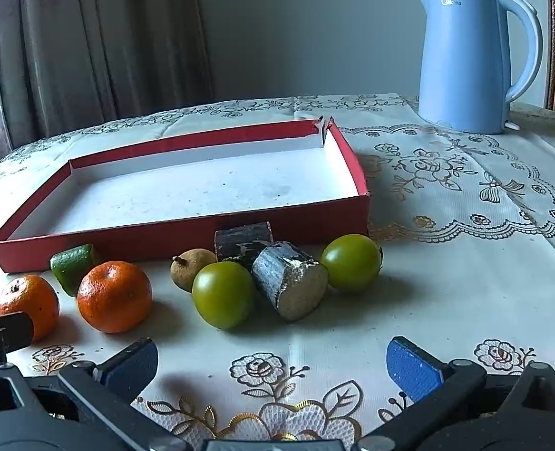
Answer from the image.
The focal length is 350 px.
distance camera the point at (287, 355)
=> The range from the camera to the point at (287, 355) is 162 millimeters.
What's the z-distance of the blue kettle seen at (473, 58) from the camera?
=> In this image, the depth of the blue kettle seen at (473, 58) is roughly 413 millimeters.
If I'm looking through this camera, how far away is the point at (212, 269)?
=> From the lens, the point at (212, 269) is about 180 millimeters away.
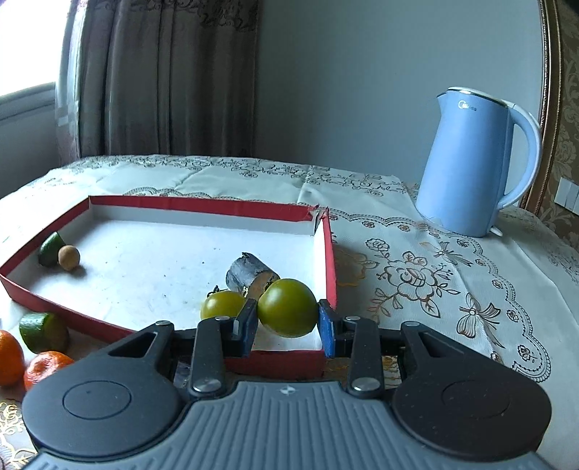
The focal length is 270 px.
distance camera the point at (138, 89)
=> The range from the camera to the point at (138, 89) is 702 millimeters.
What's the z-distance of the blue kettle seen at (474, 163) from the camera?
=> In this image, the depth of the blue kettle seen at (474, 163) is roughly 322 millimeters.
If I'm looking through this camera, how far away is the green tomato seen at (287, 307)?
=> From the lens, the green tomato seen at (287, 307) is about 123 millimeters away.
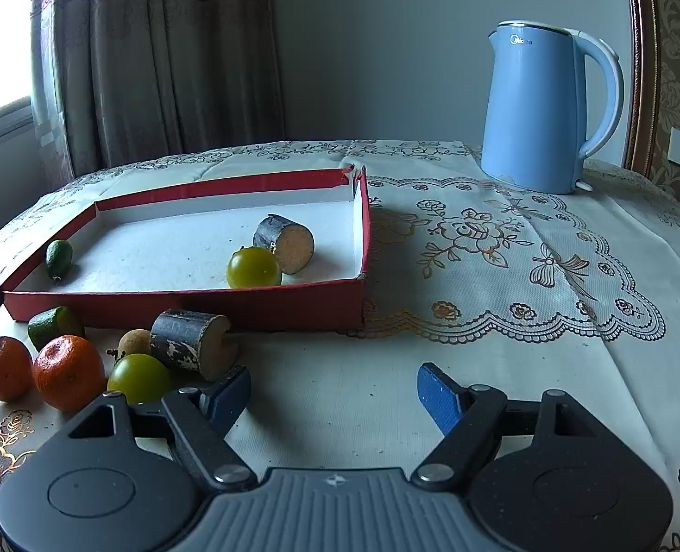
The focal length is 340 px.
distance camera the pale embroidered cloth seen at (500, 268)
=> The range from the camera to the pale embroidered cloth seen at (500, 268) is 240 millimeters.
What's the z-distance of the yellow-green fruit seen at (139, 377) from the camera?
=> In this image, the depth of the yellow-green fruit seen at (139, 377) is roughly 129 millimeters.
If I'm looking through this camera, how far away is the dark-skinned cut cylinder seen at (190, 344)?
=> From the lens, the dark-skinned cut cylinder seen at (190, 344) is about 147 millimeters away.
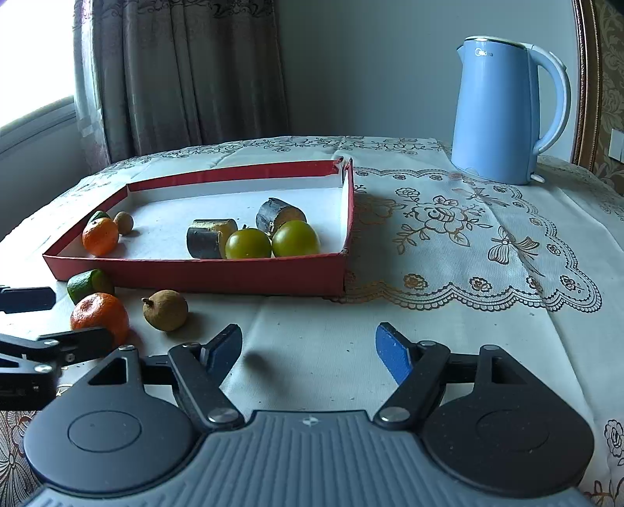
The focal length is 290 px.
distance camera the red tray seen at (195, 273)
=> The range from the camera to the red tray seen at (195, 273) is 187 millimeters.
What's the z-distance of the blue kettle seen at (511, 109) from the camera?
=> In this image, the depth of the blue kettle seen at (511, 109) is roughly 303 millimeters.
If I'm looking through this camera, how far away is the point at (151, 152)?
=> From the lens, the point at (151, 152) is about 796 millimeters away.
